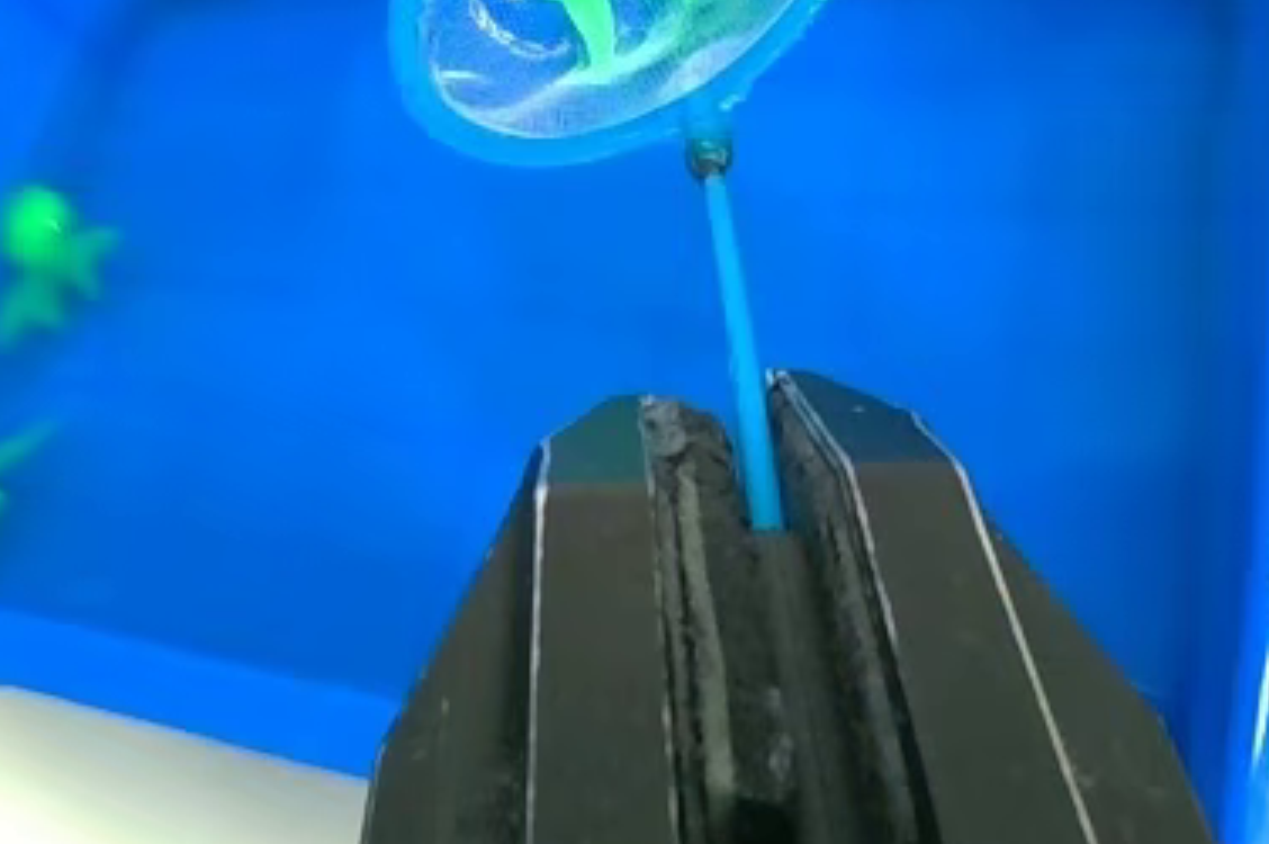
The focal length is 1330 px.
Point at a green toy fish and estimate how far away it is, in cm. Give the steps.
Location: (52, 248)
Opposite edges: (54, 324), (58, 192)
Apparent size = sqrt((58 - 54)^2 + (324 - 192)^2) = 132 px
Physical size ≈ 3.2 cm
Depth = focal length * physical size / apparent size = 1330 * 3.2 / 132 = 32.2 cm
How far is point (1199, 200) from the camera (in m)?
0.228
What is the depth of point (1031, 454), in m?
0.218
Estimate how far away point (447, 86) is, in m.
0.180
